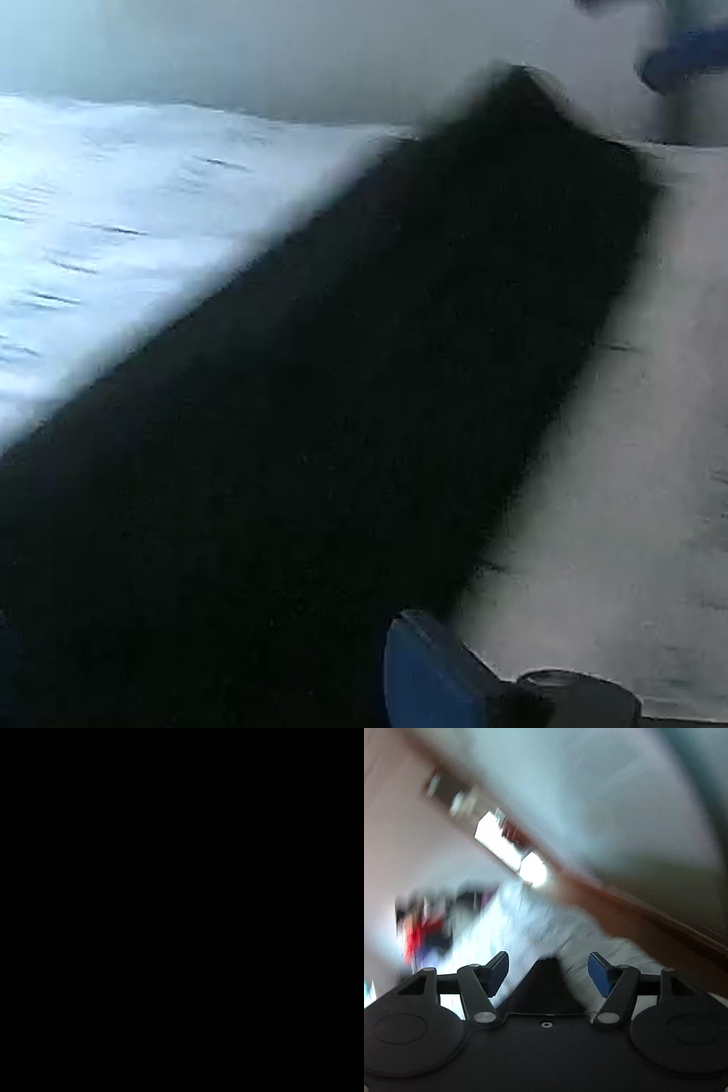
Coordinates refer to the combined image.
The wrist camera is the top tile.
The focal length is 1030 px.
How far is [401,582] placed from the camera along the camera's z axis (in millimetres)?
228

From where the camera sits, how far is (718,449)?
26.7 cm

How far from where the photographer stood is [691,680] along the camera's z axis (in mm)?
205

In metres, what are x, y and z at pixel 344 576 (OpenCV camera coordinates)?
(-0.004, 0.048, 0.228)

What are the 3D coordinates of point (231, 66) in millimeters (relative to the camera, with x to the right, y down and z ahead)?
(-101, -235, 780)

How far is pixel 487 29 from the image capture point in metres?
0.676

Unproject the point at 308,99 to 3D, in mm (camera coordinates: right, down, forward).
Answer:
(-39, -203, 768)

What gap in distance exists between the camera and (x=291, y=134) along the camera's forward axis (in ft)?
1.478

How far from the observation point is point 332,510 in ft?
0.798

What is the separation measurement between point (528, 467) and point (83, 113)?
33.7 cm

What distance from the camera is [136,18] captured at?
0.794m

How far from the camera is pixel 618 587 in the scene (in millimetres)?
228

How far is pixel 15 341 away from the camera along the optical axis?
33.7cm
